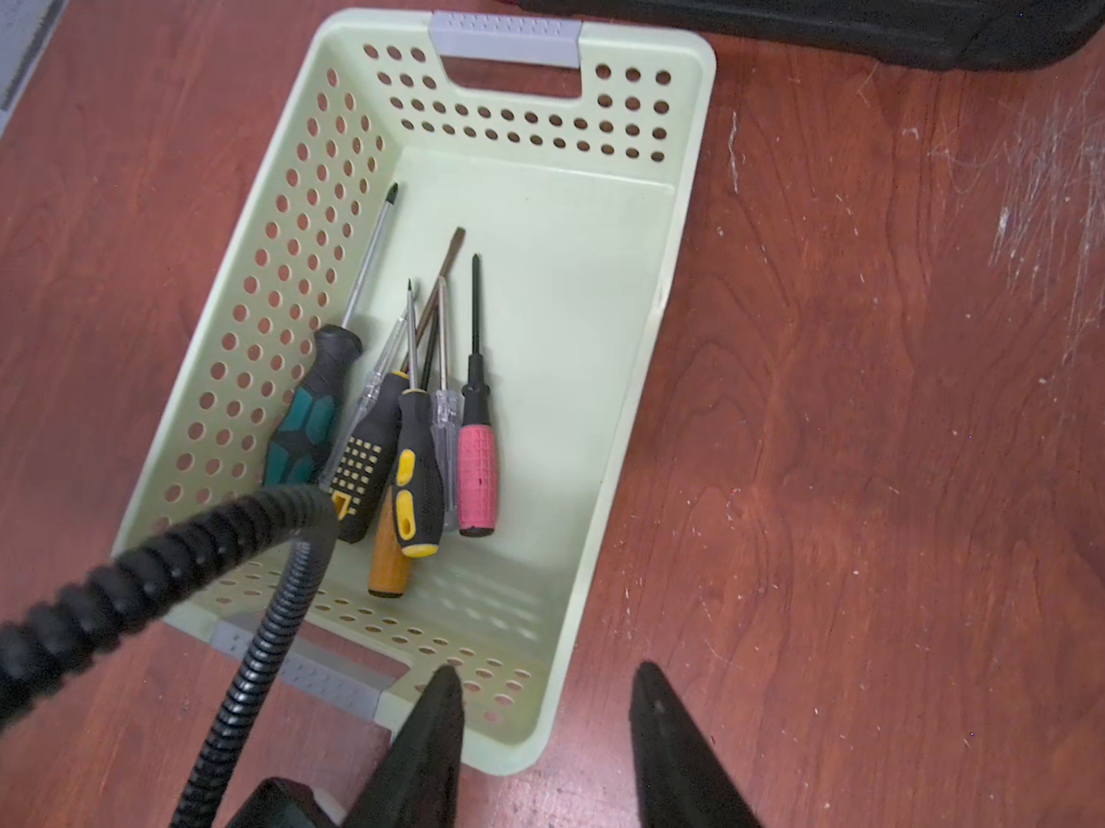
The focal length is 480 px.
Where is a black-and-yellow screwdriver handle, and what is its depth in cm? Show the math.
Pixel: (419, 495)
Edges: (418, 390), (418, 557)
Apparent size = 557 - 390 = 167 px
Real size ≈ 8.5 cm
Distance from the camera = focal length · real size / apparent size = 480 · 8.5 / 167 = 24.4 cm
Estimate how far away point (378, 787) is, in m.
0.07
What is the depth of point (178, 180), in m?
0.37
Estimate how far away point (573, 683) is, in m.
0.25
